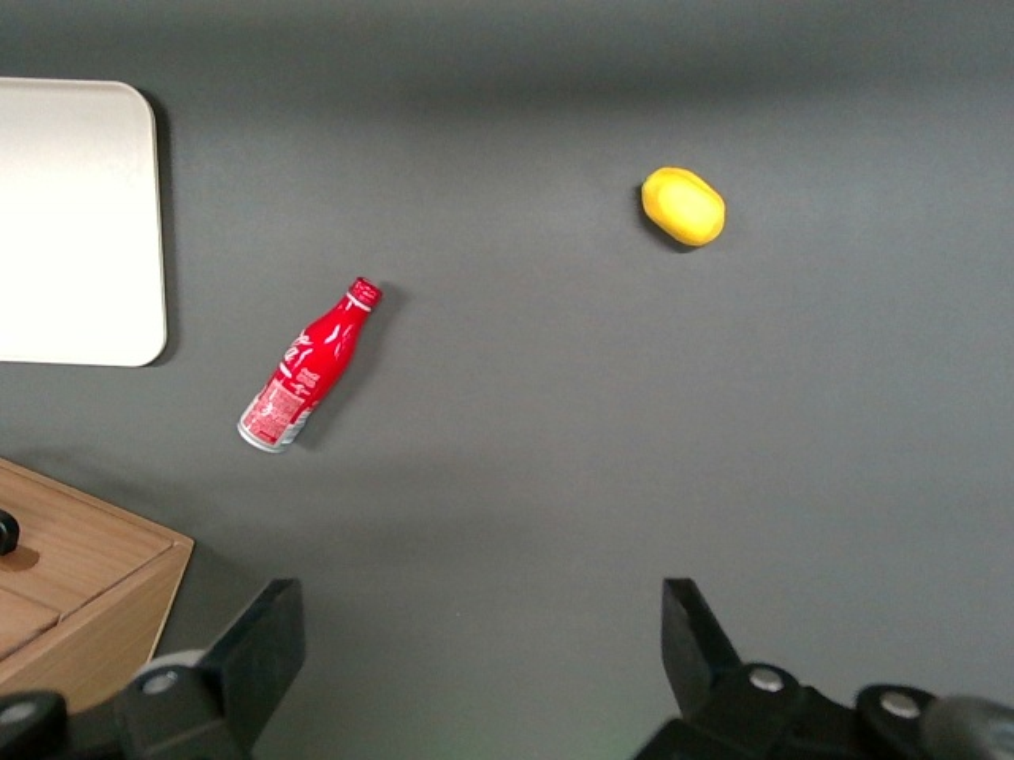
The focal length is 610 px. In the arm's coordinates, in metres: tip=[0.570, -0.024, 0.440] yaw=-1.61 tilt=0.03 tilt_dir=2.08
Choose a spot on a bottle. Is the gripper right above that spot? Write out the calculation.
Bottle: at (319, 355)
Spot straight below the gripper: (519, 367)
Error right in the picture: about -0.182 m
Error up in the picture: about 0.022 m
Picture right, in the arm's axes = (cos(yaw), sin(yaw)) = (cos(-1.61), sin(-1.61)) = (-0.039, -0.999)
Picture up, in the arm's axes = (-sin(yaw), cos(yaw)) = (0.999, -0.039)
Move = error right * picture right + error up * picture up = -0.182 * (-0.039, -0.999) + 0.022 * (0.999, -0.039) = (0.029, 0.181) m
New position = tip + move = (0.570, -0.024) + (0.029, 0.181) = (0.599, 0.157) m
Distance to move = sqrt(0.029^2 + 0.181^2) = 0.183 m
Lined up (within 0.02 m)? 0.183 >= 0.02, so no
